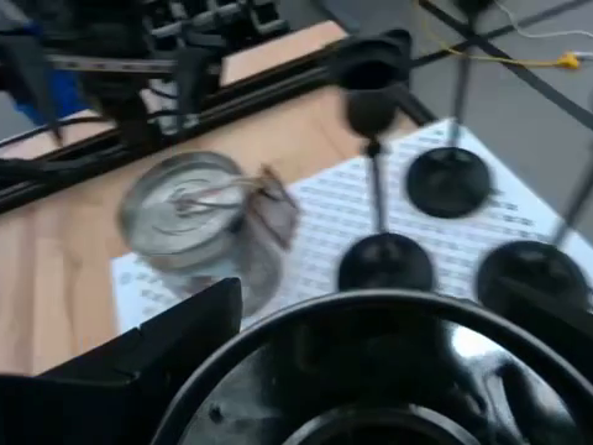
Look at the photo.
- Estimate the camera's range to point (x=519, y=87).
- 177.3 cm
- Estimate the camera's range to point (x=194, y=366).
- 7.9 cm
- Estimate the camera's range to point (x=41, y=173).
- 57.9 cm
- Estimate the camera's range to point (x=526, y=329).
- 8.2 cm
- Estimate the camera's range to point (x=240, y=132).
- 61.3 cm
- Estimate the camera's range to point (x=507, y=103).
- 172.9 cm
